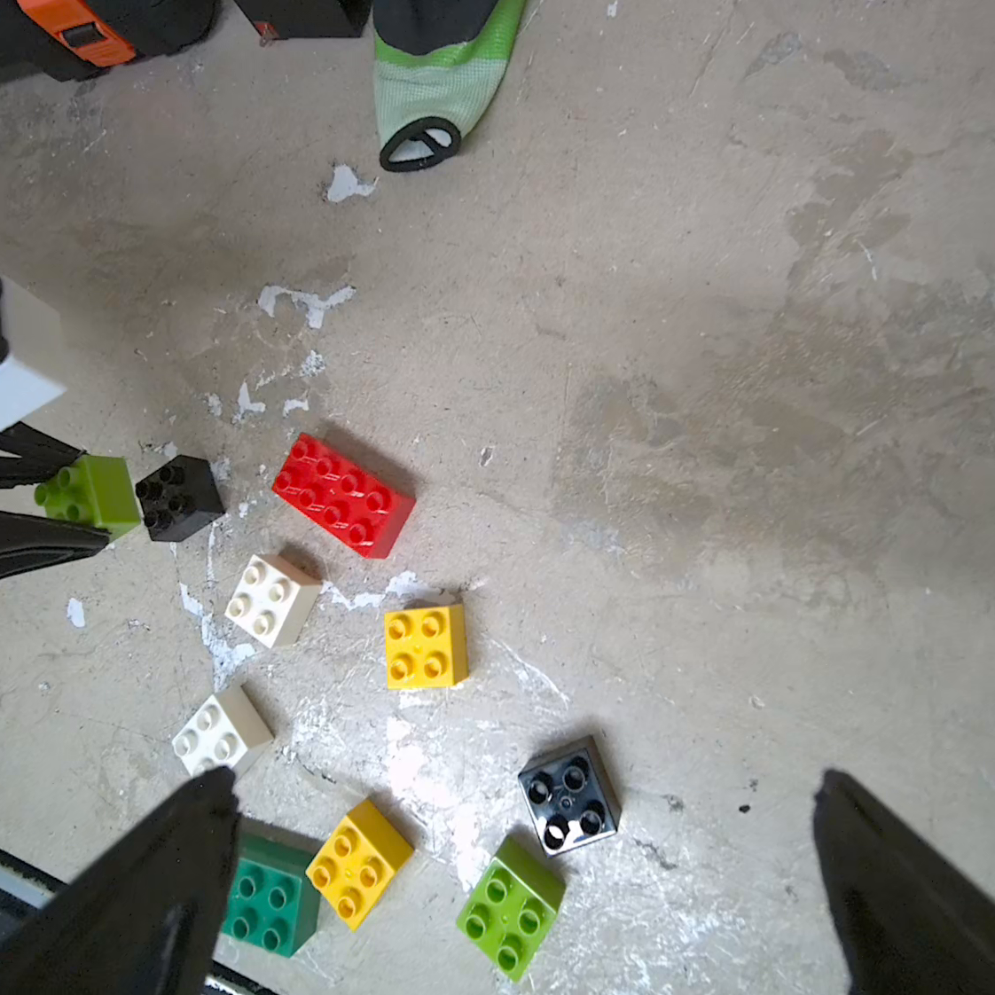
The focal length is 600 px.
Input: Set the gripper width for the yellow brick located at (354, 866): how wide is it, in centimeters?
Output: about 3.2 cm
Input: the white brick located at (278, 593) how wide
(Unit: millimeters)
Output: about 37 mm
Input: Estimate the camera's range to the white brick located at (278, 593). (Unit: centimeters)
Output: about 28.7 cm
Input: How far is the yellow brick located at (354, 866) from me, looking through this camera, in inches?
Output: about 10.3 in
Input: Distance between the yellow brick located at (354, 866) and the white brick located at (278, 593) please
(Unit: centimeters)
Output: about 11.7 cm
